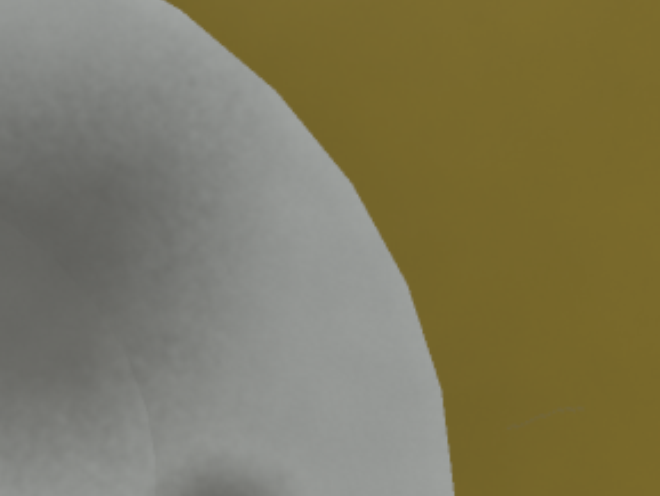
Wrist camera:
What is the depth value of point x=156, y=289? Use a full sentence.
The z-distance from the camera to point x=156, y=289 is 153 millimetres.
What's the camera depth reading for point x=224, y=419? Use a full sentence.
Point x=224, y=419 has a depth from the camera of 159 millimetres.
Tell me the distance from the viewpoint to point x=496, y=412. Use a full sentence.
The distance from the camera to point x=496, y=412 is 175 millimetres.
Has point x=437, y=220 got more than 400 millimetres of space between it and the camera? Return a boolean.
false
